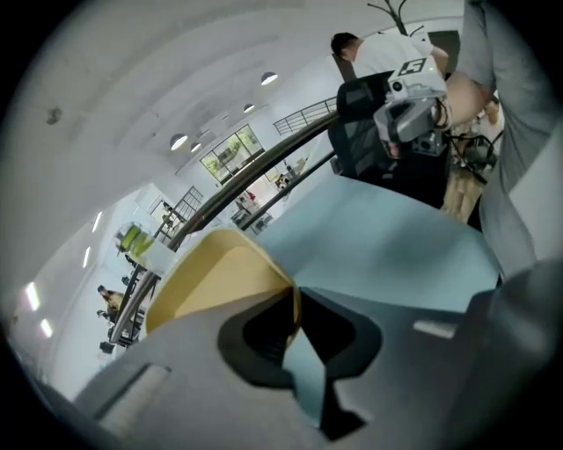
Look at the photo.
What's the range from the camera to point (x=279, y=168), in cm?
811.9 cm
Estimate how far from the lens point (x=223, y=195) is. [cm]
60.2 cm
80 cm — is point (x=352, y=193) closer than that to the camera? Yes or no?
yes
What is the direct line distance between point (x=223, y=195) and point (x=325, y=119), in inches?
28.1 in
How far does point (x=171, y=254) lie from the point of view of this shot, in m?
0.257 m
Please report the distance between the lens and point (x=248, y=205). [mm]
8141 mm
